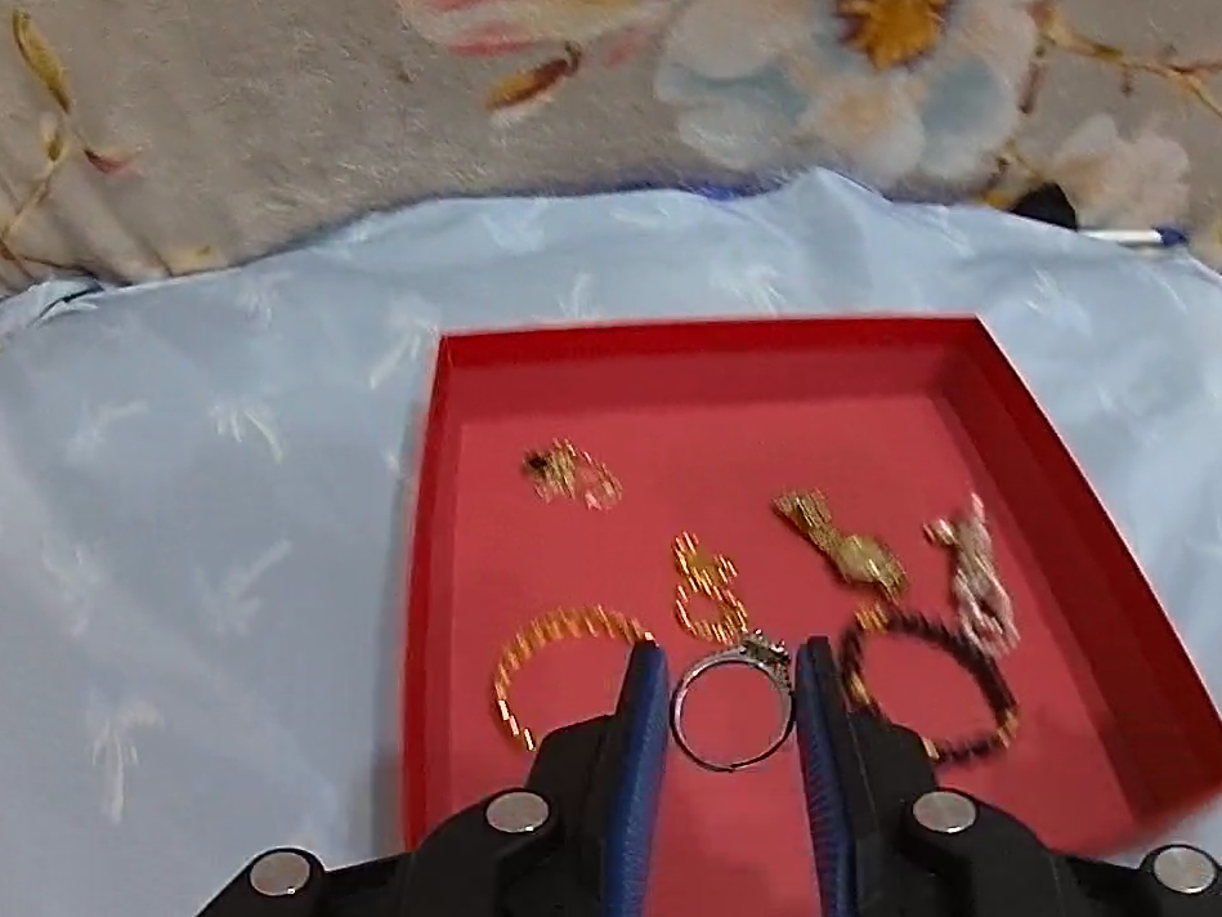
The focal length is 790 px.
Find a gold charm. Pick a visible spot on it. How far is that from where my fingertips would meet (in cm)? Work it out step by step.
Where the fingertips would meet: at (726, 661), depth ≈ 13.1 cm
Gold charm: at (845, 546), depth ≈ 30.2 cm
Ahead = object depth - fingertip depth = 30.2 - 13.1 = 17.1 cm
Right of the fingertips ≈ 4.5 cm
Down from the fingertips ≈ 0.0 cm
Straight-line distance = √(ahead² + right² + down²) = √(17.1² + 4.5² + 0.0²) = 17.7 cm
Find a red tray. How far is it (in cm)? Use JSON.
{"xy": [1114, 598], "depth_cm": 26.2}
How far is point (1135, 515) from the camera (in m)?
0.337
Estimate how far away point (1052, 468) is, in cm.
29.9
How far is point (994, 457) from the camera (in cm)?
34.2
